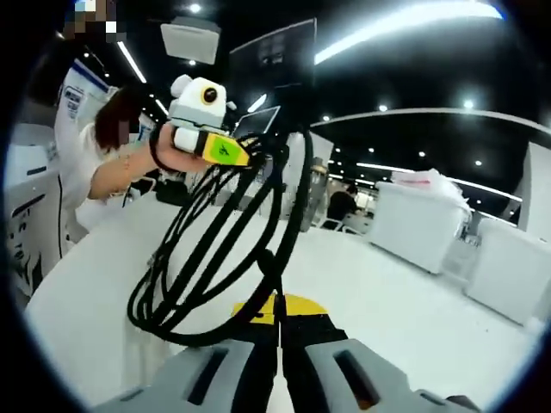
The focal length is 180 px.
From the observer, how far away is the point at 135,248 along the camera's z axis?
0.544ft

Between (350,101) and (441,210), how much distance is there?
3358 mm

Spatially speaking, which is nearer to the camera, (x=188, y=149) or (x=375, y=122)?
(x=188, y=149)

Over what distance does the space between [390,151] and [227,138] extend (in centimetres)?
511.6

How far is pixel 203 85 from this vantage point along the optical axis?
18.0 cm

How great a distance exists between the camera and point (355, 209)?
281.6cm

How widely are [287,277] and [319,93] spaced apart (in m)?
3.804

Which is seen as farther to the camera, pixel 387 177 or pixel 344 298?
pixel 387 177

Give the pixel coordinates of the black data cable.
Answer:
(220, 258)

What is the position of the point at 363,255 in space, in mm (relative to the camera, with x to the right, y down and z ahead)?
(237, 147, 495)

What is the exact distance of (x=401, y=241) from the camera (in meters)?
0.581

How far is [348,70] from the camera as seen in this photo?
2163 millimetres

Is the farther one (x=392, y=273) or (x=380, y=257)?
(x=380, y=257)

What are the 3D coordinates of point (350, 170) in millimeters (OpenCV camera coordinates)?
(2026, -1108, 5246)

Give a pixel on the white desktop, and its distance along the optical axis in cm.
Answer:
[414,319], 18.1 cm

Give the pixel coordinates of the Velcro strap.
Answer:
[267,267]

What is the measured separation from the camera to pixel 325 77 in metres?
2.563

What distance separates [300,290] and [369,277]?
190mm

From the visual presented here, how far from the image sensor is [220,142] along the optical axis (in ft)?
0.472

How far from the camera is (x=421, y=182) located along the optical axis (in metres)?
0.546
